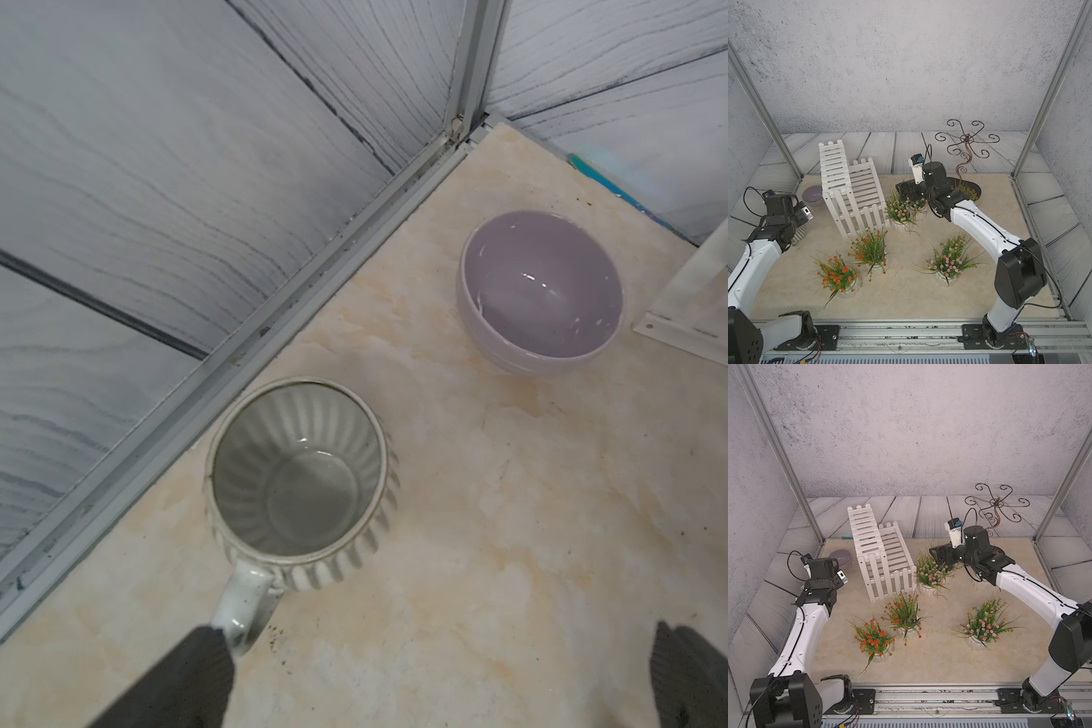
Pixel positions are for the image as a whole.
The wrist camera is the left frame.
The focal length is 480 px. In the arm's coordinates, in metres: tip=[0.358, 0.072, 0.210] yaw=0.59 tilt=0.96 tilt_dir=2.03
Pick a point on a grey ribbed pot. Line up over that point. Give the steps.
Grey ribbed pot: pixel (299, 482)
Where the gripper would land: (364, 637)
Gap right in the picture ≈ -0.044 m
Gap up in the picture ≈ 0.079 m
Picture right, in the arm's axes = (cos(yaw), sin(yaw)) = (cos(0.59), sin(0.59)) = (0.831, 0.556)
Picture up, in the arm's axes = (-sin(yaw), cos(yaw)) = (-0.556, 0.831)
Move = gap right × picture right + gap up × picture up = -0.044 × (0.831, 0.556) + 0.079 × (-0.556, 0.831) = (-0.080, 0.041) m
New position = tip + move = (0.358, 0.072) + (-0.080, 0.041) = (0.278, 0.113) m
Distance to move = √((-0.080)² + 0.041²) = 0.090 m
Lined up before moving (within 0.02 m)? 0.090 ≥ 0.02, so no
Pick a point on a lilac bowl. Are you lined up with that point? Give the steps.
Lilac bowl: pixel (539, 289)
Where the gripper would land: (364, 637)
Gap right in the picture ≈ 0.121 m
Gap up in the picture ≈ 0.220 m
Picture right, in the arm's axes = (cos(yaw), sin(yaw)) = (cos(0.59), sin(0.59)) = (0.831, 0.556)
Picture up, in the arm's axes = (-sin(yaw), cos(yaw)) = (-0.556, 0.831)
Move = gap right × picture right + gap up × picture up = 0.121 × (0.831, 0.556) + 0.220 × (-0.556, 0.831) = (-0.022, 0.250) m
New position = tip + move = (0.358, 0.072) + (-0.022, 0.250) = (0.336, 0.322) m
Distance to move = √((-0.022)² + 0.250²) = 0.251 m
Lined up (within 0.02 m)? 0.251 ≥ 0.02, so no
